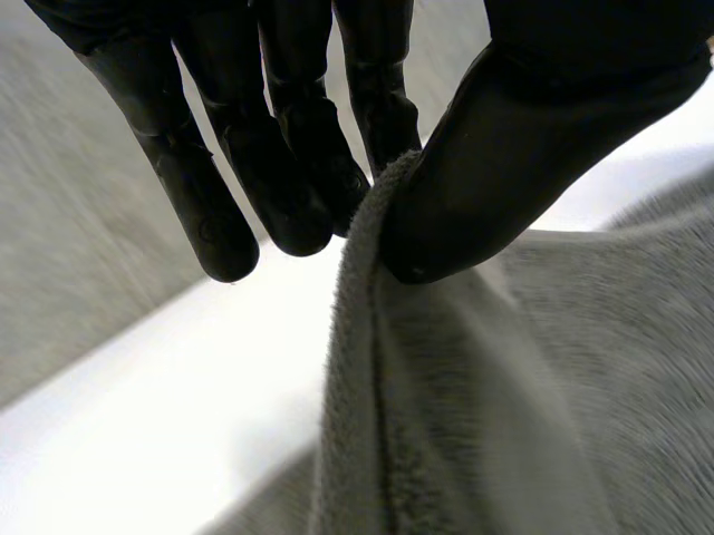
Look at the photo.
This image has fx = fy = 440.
(1) Distance of the spot at pixel column 54, row 245 from the lens? Tell me briefly.
Solution: Roughly 48.4 centimeters from the viewpoint.
(2) Which is further off, the spot at pixel column 124, row 512 or the spot at pixel column 16, row 281? Answer in a sentence.
Solution: The spot at pixel column 16, row 281 is further.
(3) Tell me which of the spot at pixel column 209, row 469 and the spot at pixel column 573, row 127 sits nearer to the lens. Tell me briefly.
Solution: Going with the spot at pixel column 573, row 127.
(4) Is the spot at pixel column 73, row 177 nearer the camera than the spot at pixel column 301, row 358 is?
Solution: Nope
(5) Next, the distance between the spot at pixel column 573, row 127 and the spot at pixel column 124, row 512. Answer in a sentence.
Solution: It comes to 29.0 centimeters.
